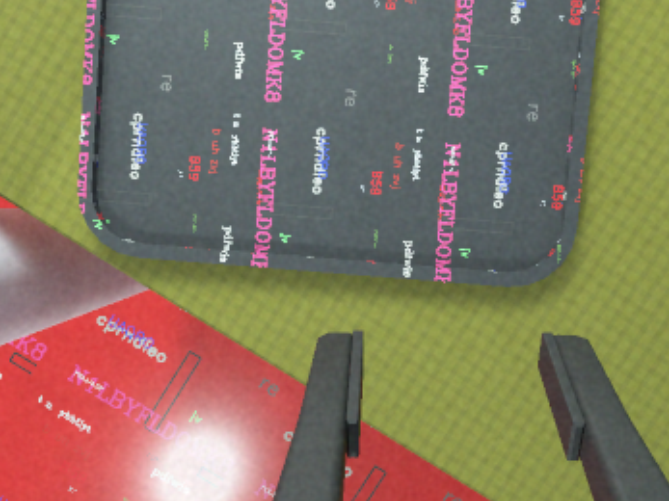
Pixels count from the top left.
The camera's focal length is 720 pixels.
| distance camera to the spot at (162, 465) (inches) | 47.2 |
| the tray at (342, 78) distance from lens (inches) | 15.0 |
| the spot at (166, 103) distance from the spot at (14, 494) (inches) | 41.5 |
